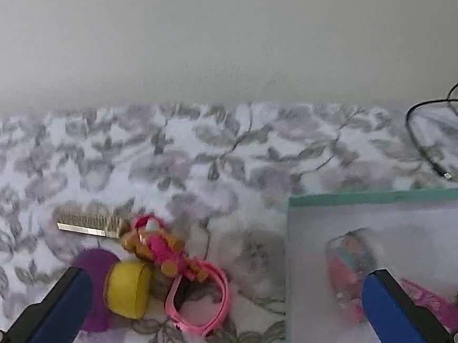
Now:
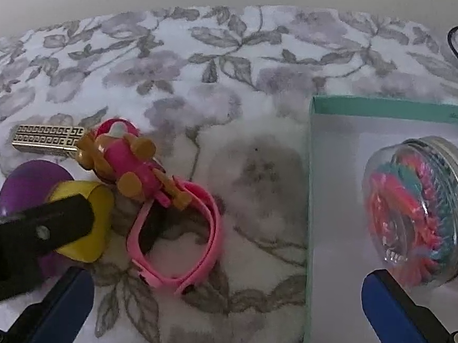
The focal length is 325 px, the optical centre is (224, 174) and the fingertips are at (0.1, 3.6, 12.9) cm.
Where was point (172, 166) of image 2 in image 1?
[191, 247]
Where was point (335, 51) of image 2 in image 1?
[309, 146]
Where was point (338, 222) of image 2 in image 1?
[309, 284]
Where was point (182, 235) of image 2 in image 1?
[202, 297]
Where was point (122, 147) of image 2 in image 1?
[160, 241]
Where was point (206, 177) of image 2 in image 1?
[216, 256]
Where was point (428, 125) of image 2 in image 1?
[378, 207]
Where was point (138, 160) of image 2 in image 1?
[172, 251]
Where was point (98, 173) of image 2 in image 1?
[139, 255]
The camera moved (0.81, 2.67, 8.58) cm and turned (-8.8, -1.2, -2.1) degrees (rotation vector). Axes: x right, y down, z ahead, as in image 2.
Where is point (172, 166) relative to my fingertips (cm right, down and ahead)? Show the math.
Same point in image 1: (191, 247)
Lens distortion: too large to triangulate
Depth ~ 20.9 cm
Right of the camera = (x - centre x) * depth / focal length = (172 - 224) * 20.9 / 325 = -3.3 cm
Down from the camera = (y - centre y) * depth / focal length = (166 - 174) * 20.9 / 325 = -0.5 cm
Offset = (right, down, depth) - fingertips = (-3.3, -0.5, 20.9) - (0.1, 3.6, 12.9) = (-3.4, -4.1, 8.0) cm
Between the fingers? no
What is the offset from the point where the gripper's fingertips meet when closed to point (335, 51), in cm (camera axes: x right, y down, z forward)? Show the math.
Same point in image 1: (309, 146)
Lens distortion: too large to triangulate
Depth ~ 25.6 cm
Right of the camera ~ 9.6 cm
Down from the camera ~ -10.7 cm
Offset = (right, down, depth) - fingertips = (9.6, -10.7, 25.6) - (0.1, 3.6, 12.9) = (9.5, -14.3, 12.7) cm
Between the fingers? no
